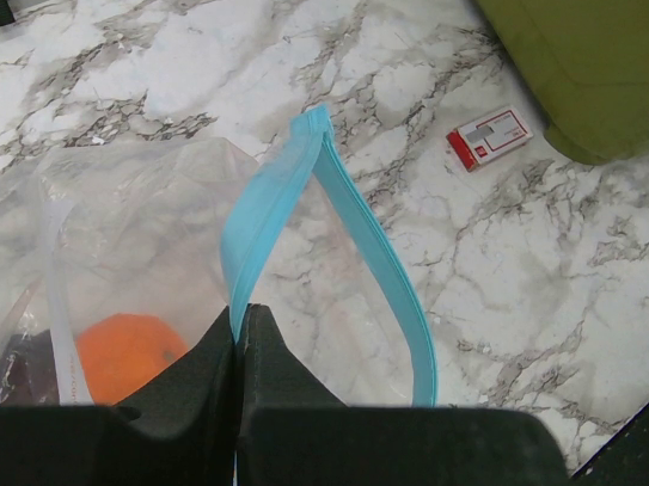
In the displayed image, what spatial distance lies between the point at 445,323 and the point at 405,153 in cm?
14.4

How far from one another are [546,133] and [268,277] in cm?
29.7

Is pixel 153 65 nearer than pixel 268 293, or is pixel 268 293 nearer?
pixel 268 293

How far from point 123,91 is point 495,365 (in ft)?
1.166

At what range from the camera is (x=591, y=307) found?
0.456m

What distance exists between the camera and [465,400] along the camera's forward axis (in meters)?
0.395

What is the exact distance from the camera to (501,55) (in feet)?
1.687

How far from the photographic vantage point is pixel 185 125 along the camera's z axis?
0.392 metres

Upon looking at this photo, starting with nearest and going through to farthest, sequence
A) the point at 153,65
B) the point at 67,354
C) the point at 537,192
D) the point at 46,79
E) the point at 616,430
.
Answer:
the point at 67,354 < the point at 46,79 < the point at 153,65 < the point at 616,430 < the point at 537,192

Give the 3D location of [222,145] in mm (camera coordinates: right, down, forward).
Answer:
(-79, -75, 392)

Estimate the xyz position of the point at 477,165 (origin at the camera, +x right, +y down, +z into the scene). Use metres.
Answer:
(0.127, -0.066, 0.454)

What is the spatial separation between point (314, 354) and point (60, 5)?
33.5 cm

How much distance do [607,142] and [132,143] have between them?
1.263 ft

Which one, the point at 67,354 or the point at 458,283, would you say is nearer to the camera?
the point at 67,354

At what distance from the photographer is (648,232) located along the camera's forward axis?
1.642 feet

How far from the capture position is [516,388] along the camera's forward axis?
1.349 ft

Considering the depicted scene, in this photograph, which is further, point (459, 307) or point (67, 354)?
point (459, 307)

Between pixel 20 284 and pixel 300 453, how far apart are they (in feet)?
1.141

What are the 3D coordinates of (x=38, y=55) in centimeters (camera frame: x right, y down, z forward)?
(-21.7, -14.3, 37.1)

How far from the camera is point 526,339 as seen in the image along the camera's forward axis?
0.427 metres

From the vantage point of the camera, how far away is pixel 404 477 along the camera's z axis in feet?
0.103

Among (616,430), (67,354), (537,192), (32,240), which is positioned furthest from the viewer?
(537,192)

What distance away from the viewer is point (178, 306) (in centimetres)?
34.4
